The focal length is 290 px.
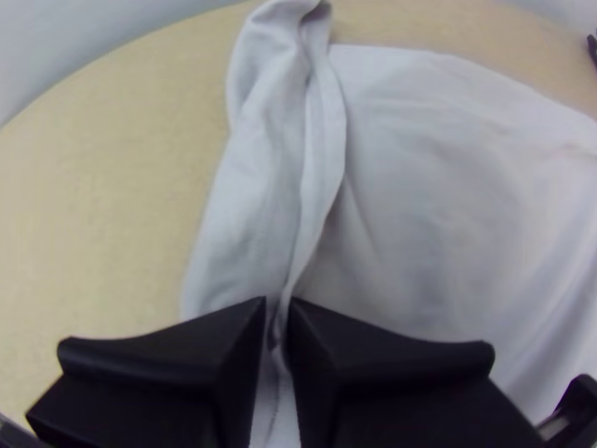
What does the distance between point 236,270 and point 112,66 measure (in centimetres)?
24.4

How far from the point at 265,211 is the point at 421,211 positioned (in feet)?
0.27

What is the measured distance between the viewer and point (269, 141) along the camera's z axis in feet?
0.48

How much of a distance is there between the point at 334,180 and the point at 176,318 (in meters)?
0.11

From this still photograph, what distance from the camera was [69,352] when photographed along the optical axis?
33 mm

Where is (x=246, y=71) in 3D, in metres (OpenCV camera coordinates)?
(-0.031, -0.096, 0.161)

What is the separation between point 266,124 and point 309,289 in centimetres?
8.9

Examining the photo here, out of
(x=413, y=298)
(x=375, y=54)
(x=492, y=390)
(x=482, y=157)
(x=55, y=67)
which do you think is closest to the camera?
(x=492, y=390)

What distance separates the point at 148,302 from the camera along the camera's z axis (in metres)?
0.13

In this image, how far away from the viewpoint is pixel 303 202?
0.14 m

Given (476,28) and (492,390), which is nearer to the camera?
(492,390)

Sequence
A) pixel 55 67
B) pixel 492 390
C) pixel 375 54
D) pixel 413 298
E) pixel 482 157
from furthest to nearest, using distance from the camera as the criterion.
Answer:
pixel 55 67 > pixel 375 54 > pixel 482 157 > pixel 413 298 > pixel 492 390

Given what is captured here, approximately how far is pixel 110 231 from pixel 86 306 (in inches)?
1.99

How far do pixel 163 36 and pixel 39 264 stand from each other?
9.15 inches

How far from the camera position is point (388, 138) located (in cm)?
15.7

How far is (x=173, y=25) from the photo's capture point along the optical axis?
0.22m

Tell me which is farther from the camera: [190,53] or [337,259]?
[190,53]

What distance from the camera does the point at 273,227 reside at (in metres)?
0.14

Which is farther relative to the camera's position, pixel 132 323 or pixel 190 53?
pixel 190 53

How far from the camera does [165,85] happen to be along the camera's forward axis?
185 mm

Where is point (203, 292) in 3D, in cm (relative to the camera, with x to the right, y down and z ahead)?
(-4.6, 3.3, 13.1)

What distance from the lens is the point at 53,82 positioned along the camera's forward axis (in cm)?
21.9

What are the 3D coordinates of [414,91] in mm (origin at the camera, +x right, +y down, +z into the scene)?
(80, -89, 169)
